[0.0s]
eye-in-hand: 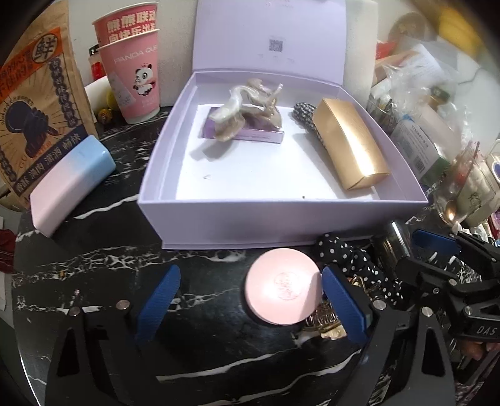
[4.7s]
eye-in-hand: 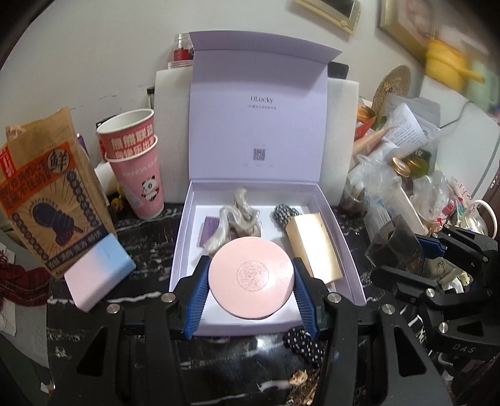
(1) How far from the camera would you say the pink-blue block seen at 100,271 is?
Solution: The depth is 197 millimeters.
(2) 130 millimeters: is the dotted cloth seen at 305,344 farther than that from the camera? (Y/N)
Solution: Y.
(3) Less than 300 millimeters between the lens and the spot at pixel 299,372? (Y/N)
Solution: Y.
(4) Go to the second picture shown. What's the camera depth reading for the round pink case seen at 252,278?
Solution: About 103 millimeters.
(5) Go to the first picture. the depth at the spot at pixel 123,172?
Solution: Its depth is about 175 millimeters.
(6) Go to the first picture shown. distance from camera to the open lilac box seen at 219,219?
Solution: Close to 107 millimeters.
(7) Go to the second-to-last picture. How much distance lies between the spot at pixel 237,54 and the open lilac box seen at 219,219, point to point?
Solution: About 236 millimeters, straight-line.
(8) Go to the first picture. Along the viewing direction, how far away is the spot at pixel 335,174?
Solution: It's roughly 193 millimeters from the lens.
